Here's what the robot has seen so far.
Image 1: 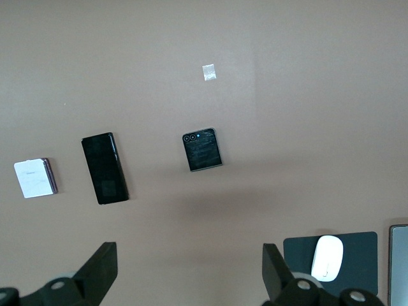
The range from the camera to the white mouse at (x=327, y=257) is 0.545 m.
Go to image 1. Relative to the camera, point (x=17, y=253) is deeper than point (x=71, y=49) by 0.104 m.
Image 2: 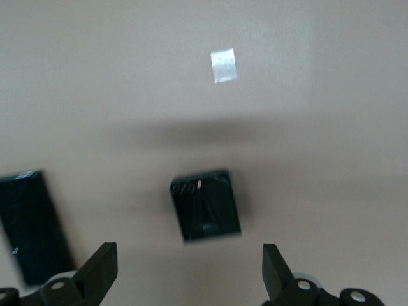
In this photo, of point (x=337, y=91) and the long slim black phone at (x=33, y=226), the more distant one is the long slim black phone at (x=33, y=226).
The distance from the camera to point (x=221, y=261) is 0.329 m.
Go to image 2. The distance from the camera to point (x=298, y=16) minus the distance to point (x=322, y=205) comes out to -0.054 m.
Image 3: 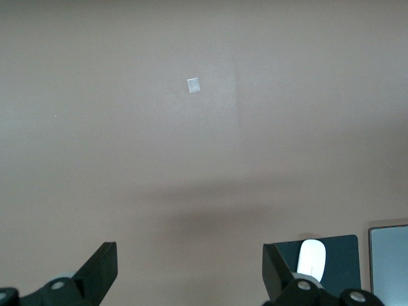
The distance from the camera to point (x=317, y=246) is 0.561 m.
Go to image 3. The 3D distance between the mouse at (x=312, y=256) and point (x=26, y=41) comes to 0.804 m.
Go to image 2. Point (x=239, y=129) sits 0.283 m from the camera.
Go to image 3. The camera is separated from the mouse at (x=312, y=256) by 0.561 m.
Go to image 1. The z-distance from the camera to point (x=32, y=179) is 0.567 m.
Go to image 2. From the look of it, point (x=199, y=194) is 0.285 m from the camera.
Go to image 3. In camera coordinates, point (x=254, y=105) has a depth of 0.547 m.
